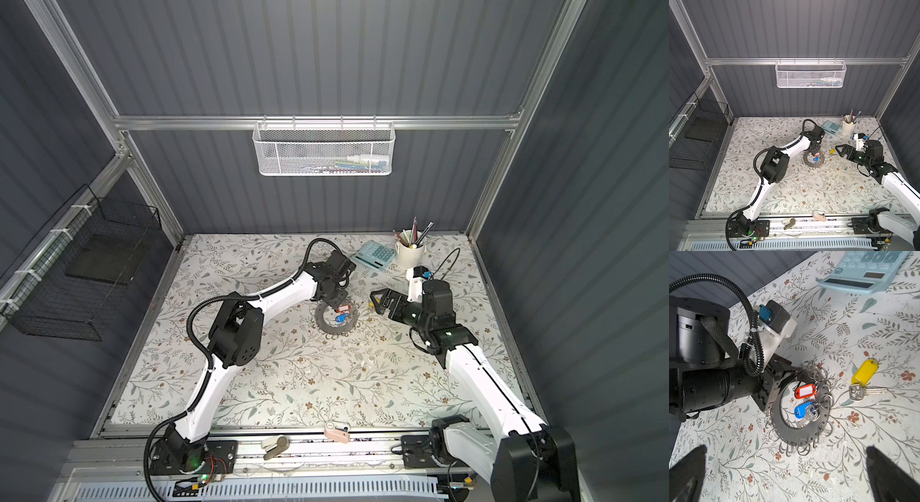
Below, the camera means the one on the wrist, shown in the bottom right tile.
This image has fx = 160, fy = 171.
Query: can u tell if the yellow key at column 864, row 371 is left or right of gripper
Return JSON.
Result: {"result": "right"}
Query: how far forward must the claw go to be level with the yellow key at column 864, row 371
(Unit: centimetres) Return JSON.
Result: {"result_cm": 16}
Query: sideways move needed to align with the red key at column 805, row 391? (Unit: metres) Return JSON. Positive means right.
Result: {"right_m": 0.04}
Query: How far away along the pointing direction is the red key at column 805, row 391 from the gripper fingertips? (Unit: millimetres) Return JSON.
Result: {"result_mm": 181}
